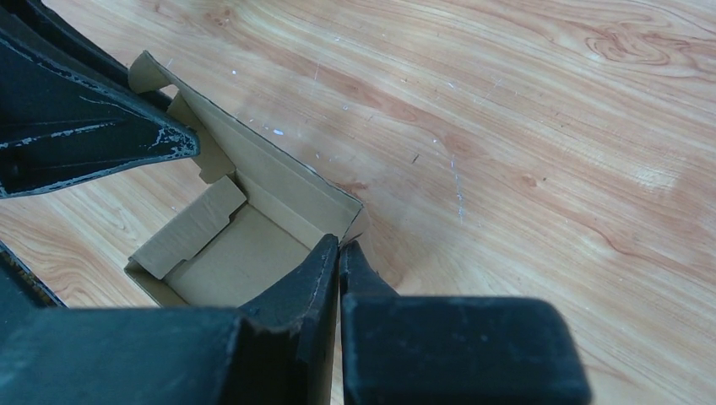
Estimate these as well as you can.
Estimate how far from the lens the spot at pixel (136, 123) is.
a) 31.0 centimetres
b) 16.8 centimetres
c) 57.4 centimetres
b
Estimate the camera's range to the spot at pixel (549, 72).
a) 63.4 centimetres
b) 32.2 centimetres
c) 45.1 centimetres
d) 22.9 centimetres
d
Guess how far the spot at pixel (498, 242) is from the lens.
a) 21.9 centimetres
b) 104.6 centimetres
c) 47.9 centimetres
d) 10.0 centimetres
a
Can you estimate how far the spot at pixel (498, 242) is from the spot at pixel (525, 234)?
1.6 centimetres
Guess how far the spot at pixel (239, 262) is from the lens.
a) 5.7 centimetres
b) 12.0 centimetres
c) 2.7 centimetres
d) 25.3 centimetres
d
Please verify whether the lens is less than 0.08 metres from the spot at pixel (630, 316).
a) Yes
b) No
b
